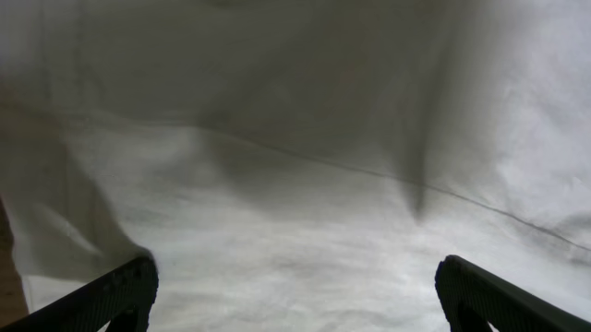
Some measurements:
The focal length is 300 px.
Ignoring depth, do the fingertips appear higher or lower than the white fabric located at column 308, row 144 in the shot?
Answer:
lower
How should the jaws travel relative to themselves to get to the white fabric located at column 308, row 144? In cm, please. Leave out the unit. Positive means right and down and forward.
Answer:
+0.4, -3.8, +1.6
